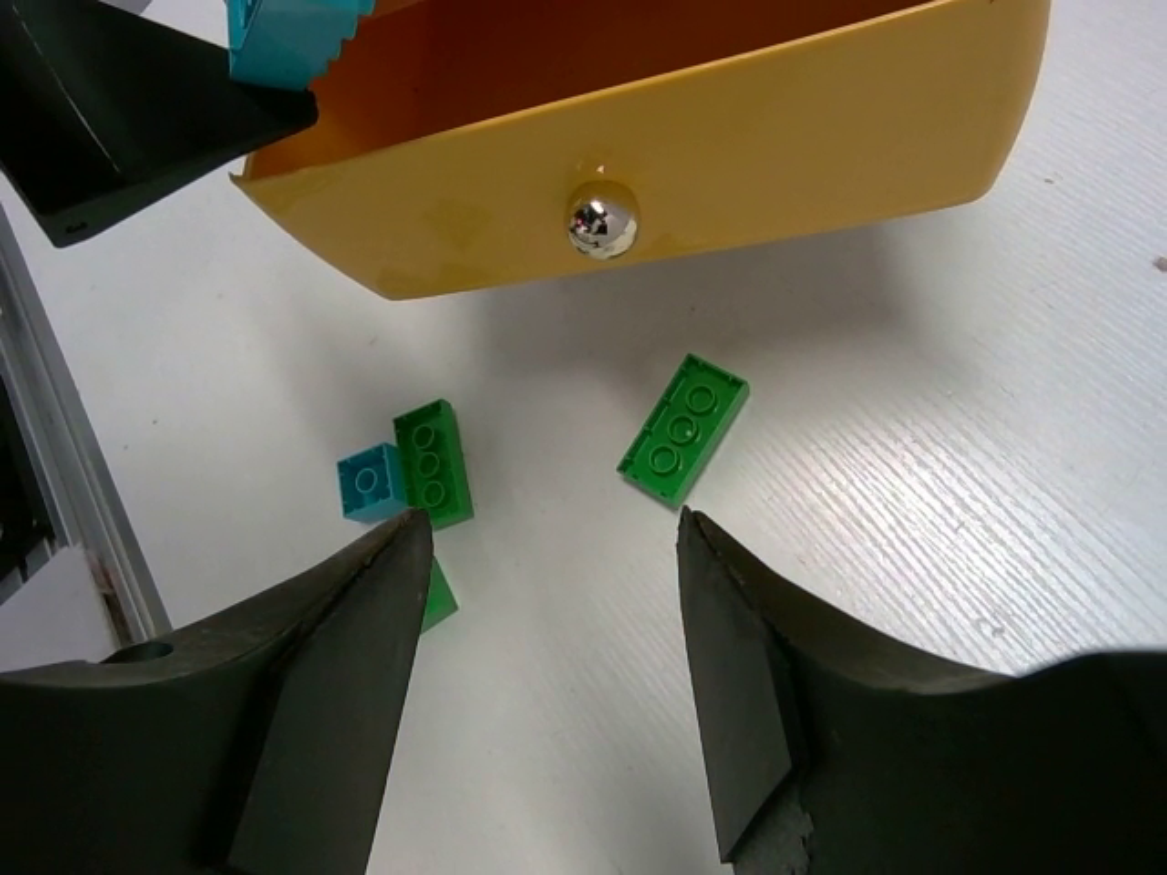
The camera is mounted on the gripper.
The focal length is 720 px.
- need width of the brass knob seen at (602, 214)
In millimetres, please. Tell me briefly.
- About 21 millimetres across.
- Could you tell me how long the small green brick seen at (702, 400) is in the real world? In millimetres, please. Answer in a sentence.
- It measures roughly 65 millimetres.
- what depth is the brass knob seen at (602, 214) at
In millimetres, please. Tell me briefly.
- About 206 millimetres from the camera.
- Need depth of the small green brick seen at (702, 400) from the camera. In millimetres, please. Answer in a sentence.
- It's about 325 millimetres away.
